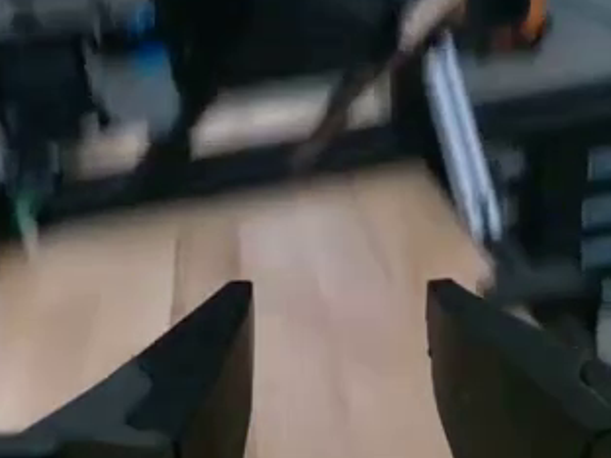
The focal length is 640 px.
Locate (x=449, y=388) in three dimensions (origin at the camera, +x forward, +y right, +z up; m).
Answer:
(0.095, 0.021, -0.023)

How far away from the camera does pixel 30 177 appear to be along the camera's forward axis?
510mm

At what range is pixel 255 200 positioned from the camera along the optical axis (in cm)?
49.4

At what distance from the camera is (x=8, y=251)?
0.473 metres

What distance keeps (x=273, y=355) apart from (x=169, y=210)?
0.638 feet

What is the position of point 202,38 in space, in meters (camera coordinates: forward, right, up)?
(0.159, -0.026, 0.049)

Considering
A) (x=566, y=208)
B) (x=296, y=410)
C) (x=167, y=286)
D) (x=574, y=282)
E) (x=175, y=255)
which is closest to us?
(x=296, y=410)

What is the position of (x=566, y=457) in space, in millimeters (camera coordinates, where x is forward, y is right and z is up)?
(65, 26, -23)

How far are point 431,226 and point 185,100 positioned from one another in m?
0.290

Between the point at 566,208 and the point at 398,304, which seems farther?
the point at 566,208

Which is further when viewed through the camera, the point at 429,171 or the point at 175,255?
the point at 429,171

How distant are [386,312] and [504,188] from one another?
0.673 feet

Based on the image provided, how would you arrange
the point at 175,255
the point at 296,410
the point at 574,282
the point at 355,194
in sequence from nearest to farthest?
the point at 296,410 < the point at 574,282 < the point at 175,255 < the point at 355,194

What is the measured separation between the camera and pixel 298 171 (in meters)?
0.504

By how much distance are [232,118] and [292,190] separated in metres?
0.153

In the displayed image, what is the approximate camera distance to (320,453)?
0.287 m

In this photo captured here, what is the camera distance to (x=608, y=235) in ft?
1.798

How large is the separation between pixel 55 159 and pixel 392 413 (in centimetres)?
38.0

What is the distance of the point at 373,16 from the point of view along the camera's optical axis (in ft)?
0.439

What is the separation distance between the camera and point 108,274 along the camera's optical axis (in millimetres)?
430

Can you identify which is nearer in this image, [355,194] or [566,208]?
[355,194]

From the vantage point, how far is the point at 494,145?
19.67 inches

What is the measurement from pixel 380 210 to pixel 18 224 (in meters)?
0.274
